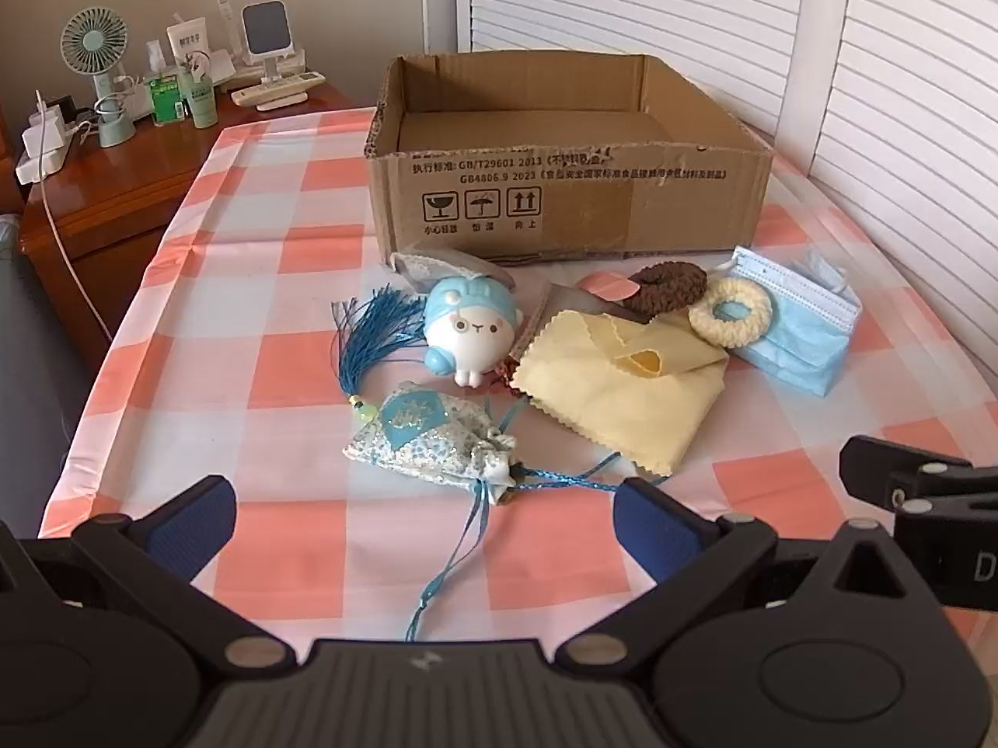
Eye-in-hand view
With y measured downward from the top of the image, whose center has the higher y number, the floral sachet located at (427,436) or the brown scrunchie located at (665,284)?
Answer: The floral sachet
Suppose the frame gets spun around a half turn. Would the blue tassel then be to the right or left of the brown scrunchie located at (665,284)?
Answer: Right
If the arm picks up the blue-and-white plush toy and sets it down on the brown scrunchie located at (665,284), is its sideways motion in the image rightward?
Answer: Yes
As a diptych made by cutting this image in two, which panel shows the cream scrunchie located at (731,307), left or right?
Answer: Right
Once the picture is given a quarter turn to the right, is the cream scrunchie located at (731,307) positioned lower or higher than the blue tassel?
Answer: Lower
